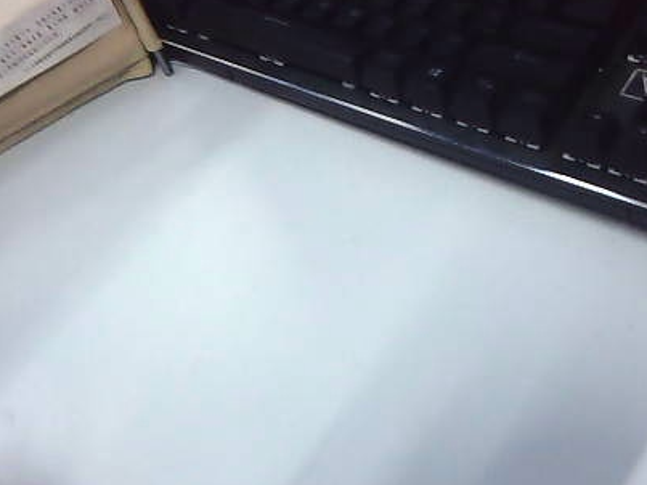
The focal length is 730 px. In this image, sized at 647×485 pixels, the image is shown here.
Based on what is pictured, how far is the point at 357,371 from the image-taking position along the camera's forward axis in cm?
28.8

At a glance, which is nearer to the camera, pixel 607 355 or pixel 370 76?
pixel 607 355

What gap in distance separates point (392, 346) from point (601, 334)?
8.1cm

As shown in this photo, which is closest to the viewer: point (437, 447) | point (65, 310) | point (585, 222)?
point (437, 447)

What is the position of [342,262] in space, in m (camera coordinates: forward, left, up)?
(0.324, -0.009, -0.009)

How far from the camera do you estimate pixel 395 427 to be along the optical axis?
0.269m

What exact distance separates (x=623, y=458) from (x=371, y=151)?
0.611ft

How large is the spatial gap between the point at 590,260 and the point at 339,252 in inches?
4.23

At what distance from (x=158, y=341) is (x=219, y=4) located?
18.8cm

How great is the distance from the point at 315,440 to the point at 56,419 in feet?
0.363

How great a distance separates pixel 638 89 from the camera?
0.298 m

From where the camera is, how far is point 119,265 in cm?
35.1

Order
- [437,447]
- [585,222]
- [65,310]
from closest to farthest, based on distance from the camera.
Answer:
[437,447] < [585,222] < [65,310]

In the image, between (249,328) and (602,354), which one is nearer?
(602,354)

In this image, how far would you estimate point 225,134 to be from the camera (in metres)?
0.394

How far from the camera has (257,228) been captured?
0.347 meters

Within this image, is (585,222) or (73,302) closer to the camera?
(585,222)

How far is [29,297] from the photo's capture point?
35.0cm

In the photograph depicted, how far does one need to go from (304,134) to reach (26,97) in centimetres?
15.2

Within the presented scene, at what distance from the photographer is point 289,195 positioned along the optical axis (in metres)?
0.356

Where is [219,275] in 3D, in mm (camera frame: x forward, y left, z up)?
(334, 47, -15)

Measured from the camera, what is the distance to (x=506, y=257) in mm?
306

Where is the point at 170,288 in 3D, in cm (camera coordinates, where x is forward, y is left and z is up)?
(33.6, 6.9, -2.1)
